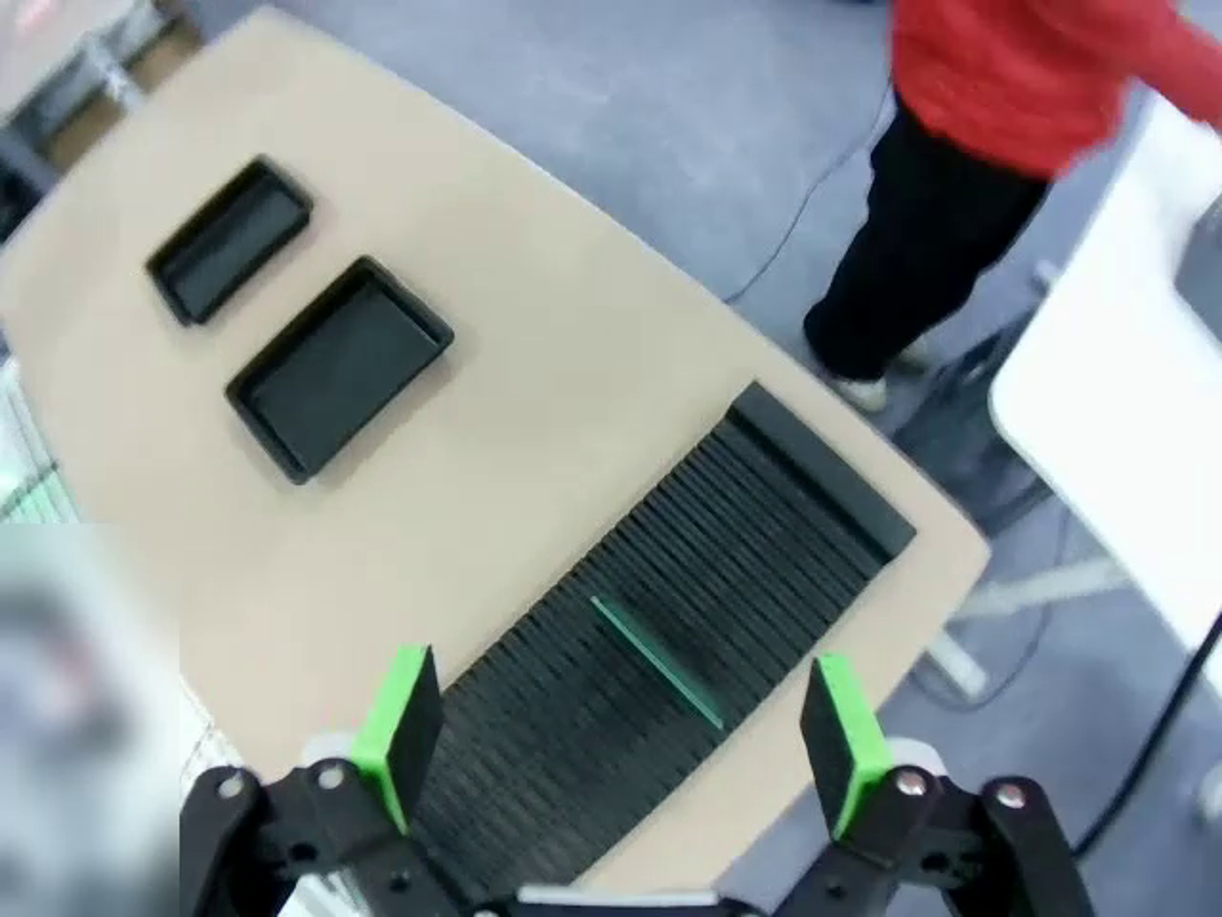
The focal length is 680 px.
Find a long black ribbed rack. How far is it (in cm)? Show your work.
Location: (757, 543)
Edges: (560, 582), (721, 742)
Span in pixels = sqrt((721 - 560)**2 + (742 - 582)**2) = 227 px
Physical span ~ 17.5 cm
Distance = focal length * physical span / span in pixels = 680 * 17.5 / 227 = 52.4 cm
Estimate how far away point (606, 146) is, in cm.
169.9
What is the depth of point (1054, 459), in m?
0.56
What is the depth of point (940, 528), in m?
0.55
